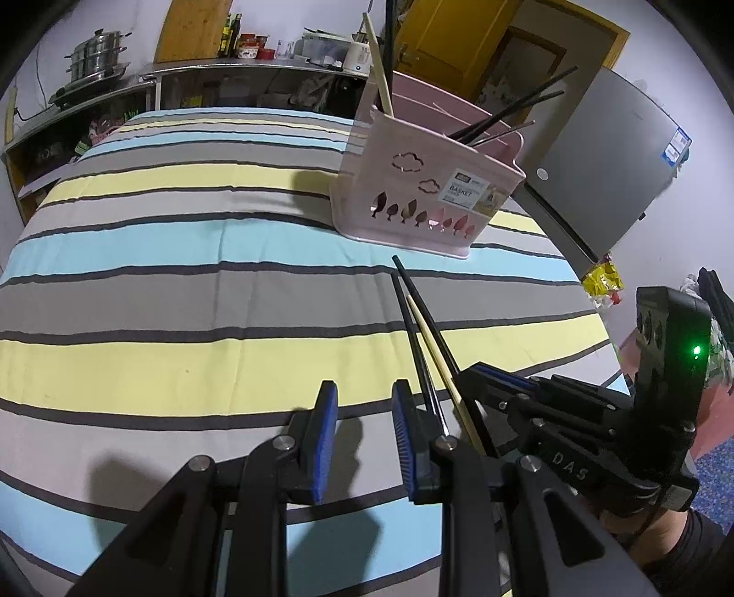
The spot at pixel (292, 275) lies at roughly 0.189 m from the camera.
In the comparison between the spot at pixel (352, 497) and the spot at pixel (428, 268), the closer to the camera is the spot at pixel (352, 497).
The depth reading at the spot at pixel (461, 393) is 0.177 m.
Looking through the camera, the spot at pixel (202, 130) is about 0.274 m away.
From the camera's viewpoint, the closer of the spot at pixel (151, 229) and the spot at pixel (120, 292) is the spot at pixel (120, 292).
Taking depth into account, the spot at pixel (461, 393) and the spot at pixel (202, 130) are 0.425 m apart.
